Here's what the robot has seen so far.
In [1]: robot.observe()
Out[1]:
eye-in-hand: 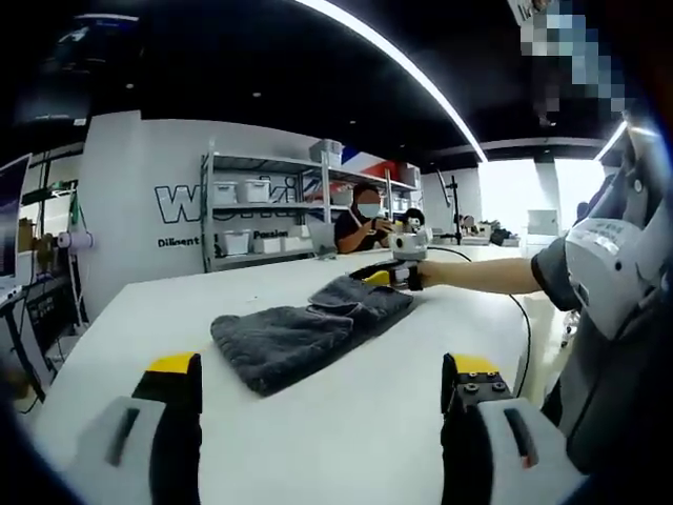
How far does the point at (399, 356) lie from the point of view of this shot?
0.27 meters
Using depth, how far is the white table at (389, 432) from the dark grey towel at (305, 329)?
0.19 meters
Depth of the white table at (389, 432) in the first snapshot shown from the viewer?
0.14 meters
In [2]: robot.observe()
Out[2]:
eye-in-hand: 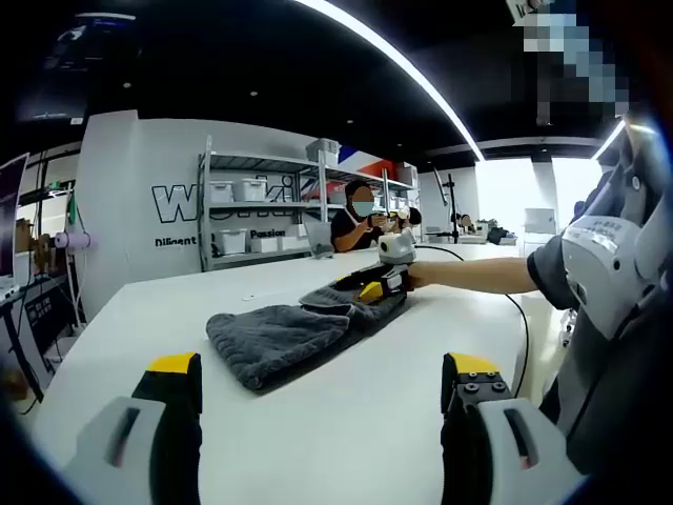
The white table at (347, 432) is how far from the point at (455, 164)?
6.76 meters
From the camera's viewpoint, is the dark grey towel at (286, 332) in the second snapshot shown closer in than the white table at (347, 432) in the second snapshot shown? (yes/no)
No
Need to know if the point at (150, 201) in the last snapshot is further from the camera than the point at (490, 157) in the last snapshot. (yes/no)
No
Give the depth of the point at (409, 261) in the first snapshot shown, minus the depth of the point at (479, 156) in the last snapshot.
-3.52 meters
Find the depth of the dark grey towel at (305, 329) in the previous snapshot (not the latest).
0.31 meters
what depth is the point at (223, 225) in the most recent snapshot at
2.60 meters
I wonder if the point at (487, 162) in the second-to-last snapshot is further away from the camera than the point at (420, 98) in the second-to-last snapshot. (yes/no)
Yes
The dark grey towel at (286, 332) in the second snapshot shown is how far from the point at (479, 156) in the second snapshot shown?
5.77 meters
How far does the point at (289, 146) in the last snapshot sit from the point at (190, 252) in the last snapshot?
2.22 meters
